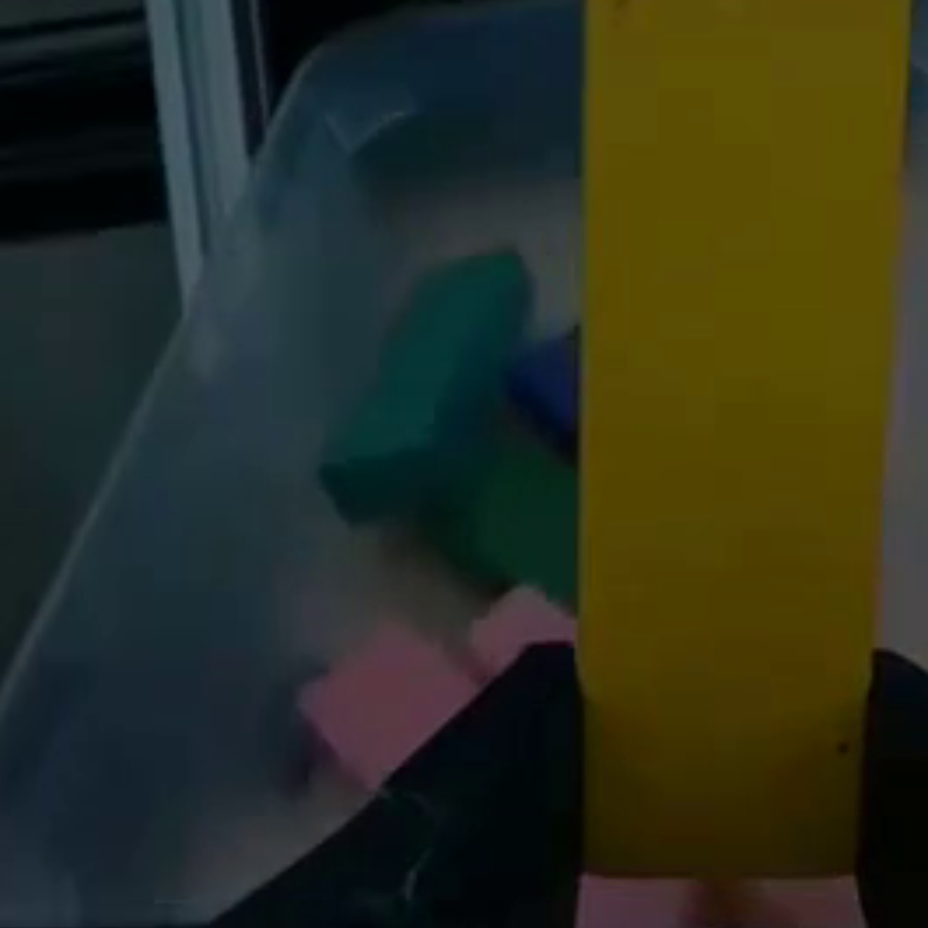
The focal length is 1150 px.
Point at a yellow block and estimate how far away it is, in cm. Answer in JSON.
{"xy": [747, 50], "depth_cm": 8.7}
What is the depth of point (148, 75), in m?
0.300
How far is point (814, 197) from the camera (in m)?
0.088
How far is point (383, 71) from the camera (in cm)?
22.8
